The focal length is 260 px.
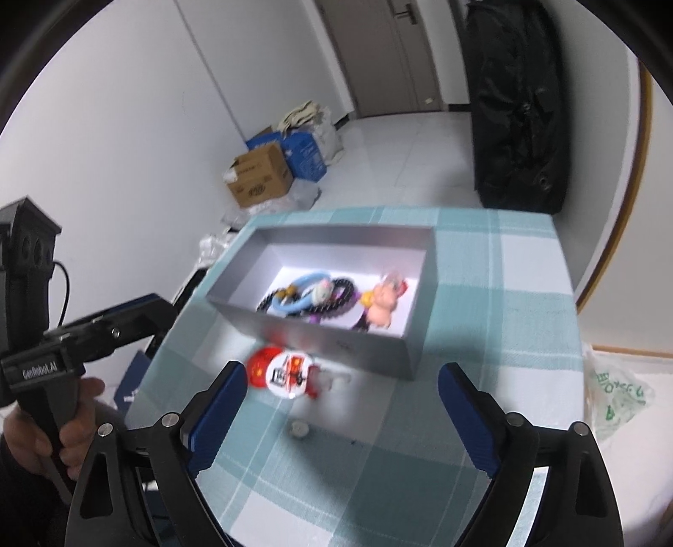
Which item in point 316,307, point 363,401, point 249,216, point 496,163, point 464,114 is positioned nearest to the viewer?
point 363,401

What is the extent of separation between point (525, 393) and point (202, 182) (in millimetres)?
1310

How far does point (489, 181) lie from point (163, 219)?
1.139 meters

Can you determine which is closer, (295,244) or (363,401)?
(363,401)

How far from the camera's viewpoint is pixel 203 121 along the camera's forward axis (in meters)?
0.985

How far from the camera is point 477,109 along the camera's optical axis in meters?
0.311

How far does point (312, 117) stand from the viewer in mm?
1266

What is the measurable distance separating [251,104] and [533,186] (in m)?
1.491

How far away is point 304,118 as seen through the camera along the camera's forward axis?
126.3 centimetres

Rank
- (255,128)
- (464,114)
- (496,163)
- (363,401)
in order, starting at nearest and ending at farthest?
1. (363,401)
2. (496,163)
3. (255,128)
4. (464,114)

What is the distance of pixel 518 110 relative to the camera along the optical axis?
244 millimetres

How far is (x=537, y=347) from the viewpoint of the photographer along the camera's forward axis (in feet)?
0.481

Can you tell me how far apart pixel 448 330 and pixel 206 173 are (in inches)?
49.13

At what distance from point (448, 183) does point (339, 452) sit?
3.880ft

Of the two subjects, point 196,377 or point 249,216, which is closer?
point 196,377

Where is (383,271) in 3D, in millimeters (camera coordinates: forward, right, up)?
(240, 43, 2)

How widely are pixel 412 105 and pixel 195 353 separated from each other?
2.516m

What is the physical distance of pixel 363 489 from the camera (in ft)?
0.409

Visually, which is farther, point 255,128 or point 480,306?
point 255,128

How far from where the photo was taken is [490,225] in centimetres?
24.7

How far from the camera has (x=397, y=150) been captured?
4.782 feet

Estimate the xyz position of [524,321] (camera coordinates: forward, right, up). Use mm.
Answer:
(165, 149, -35)

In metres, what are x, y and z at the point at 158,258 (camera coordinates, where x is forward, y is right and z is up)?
(0.916, -0.750, 0.077)
